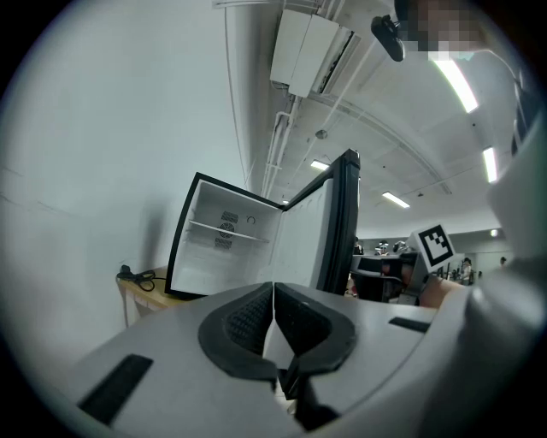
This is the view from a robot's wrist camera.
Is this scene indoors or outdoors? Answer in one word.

Indoors

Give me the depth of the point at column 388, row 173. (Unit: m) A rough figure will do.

3.1 meters

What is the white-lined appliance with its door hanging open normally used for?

Keeping food and drinks cold

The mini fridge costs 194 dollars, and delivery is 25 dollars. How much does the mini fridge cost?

194 dollars

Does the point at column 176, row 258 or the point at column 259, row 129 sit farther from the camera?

the point at column 259, row 129

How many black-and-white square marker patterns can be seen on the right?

One

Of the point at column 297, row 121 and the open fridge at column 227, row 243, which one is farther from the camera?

the point at column 297, row 121

